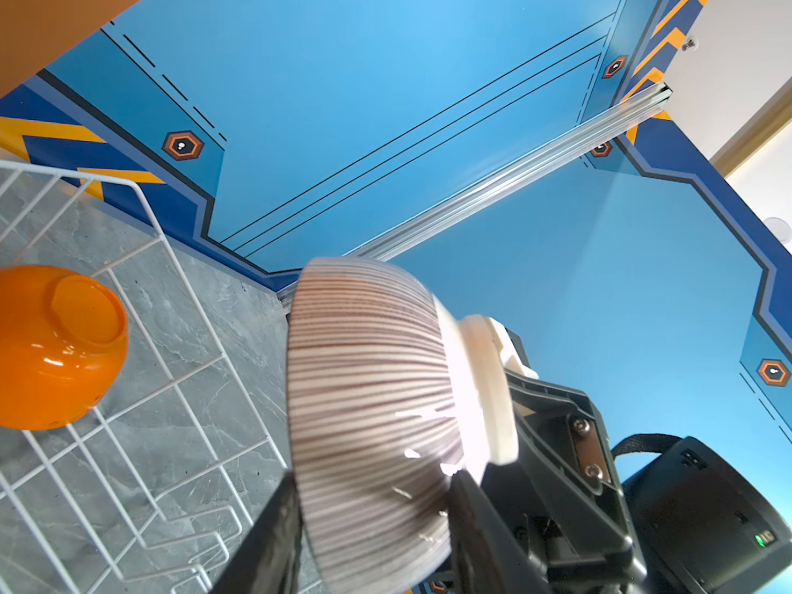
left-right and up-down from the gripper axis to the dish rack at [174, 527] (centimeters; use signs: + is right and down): -18.9, +25.6
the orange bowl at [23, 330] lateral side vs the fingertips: left
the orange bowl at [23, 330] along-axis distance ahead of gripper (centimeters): 13.4
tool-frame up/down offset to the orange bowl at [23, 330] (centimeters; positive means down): +3.9
